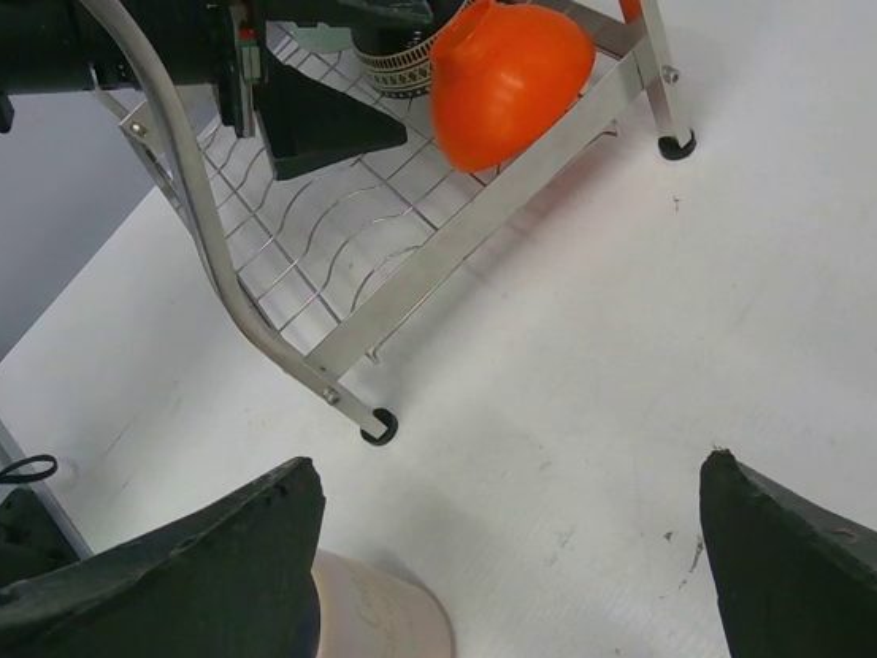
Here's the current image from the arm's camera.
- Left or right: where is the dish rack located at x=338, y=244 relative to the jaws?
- left
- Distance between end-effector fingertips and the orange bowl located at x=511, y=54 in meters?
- approx. 0.298m
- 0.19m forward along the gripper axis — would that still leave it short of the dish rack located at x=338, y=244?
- yes
